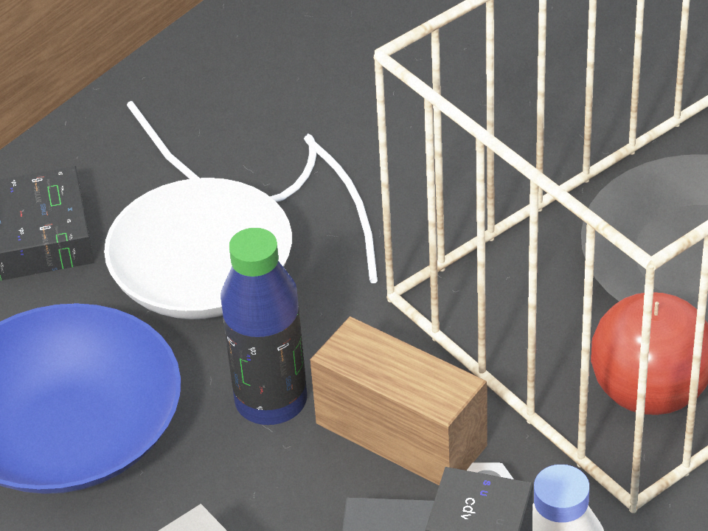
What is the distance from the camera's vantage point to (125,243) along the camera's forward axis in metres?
1.492

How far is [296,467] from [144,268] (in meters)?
0.209

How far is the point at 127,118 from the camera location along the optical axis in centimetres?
161.9

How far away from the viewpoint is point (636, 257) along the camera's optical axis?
1181 mm

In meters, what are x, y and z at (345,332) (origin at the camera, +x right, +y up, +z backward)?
(-0.005, -0.043, -1.364)

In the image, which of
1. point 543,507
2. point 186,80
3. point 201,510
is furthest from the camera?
point 186,80

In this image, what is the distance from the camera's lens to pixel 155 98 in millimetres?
1634

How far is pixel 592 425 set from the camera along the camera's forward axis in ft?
4.541

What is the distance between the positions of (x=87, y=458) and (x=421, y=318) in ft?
0.806

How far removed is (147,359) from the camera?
1.412m

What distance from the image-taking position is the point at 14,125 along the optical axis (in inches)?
75.77

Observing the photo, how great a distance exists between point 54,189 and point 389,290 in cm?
25.8

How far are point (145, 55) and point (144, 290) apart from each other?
26.7 centimetres

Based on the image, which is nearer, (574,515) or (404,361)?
(574,515)

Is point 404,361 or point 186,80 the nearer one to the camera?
point 404,361

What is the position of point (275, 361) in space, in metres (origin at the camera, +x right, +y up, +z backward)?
(-0.050, -0.061, -1.356)

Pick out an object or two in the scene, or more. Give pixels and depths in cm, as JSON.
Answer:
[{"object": "bottle", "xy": [262, 330], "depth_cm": 133.3}]

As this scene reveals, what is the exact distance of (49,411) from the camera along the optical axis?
1.410 metres
